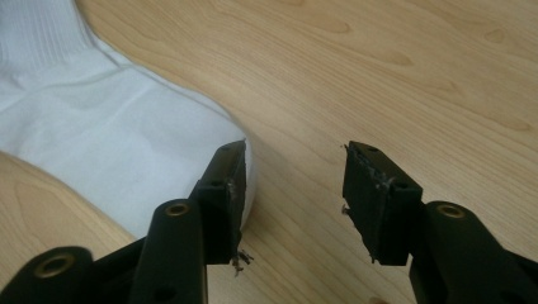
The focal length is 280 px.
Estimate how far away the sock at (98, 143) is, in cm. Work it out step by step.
True size ≈ 9.0 cm
Edge pixels: (69, 185), (150, 71)
Size in pixels = sqrt((150 - 69)^2 + (185 - 71)^2) = 140 px
Distance from the camera = focal length * true size / size in pixels = 280 * 9.0 / 140 = 18.0 cm
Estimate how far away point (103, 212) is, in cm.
16.2
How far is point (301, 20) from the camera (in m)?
0.21
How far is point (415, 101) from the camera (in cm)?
18.4
